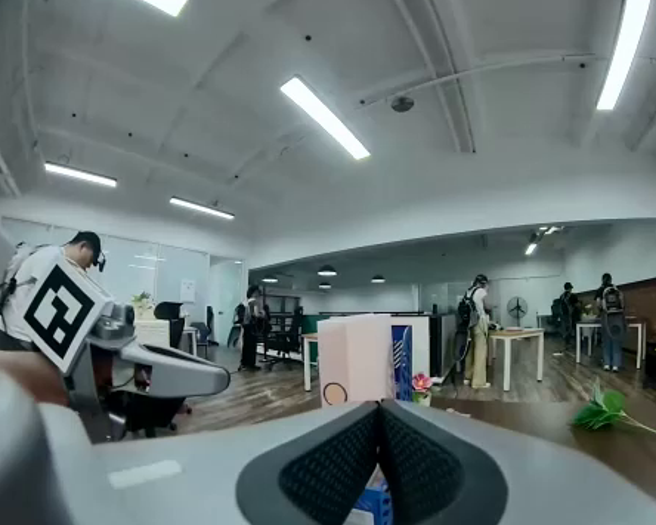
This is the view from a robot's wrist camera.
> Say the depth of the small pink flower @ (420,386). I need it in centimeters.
Close to 52.8 cm.
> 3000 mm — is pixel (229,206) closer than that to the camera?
no
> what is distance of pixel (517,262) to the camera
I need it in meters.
It's about 4.086 m away.
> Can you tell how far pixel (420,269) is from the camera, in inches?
Around 201.9 in.
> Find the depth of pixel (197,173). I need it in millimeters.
I'd estimate 4387 mm.
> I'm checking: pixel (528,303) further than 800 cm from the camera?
no
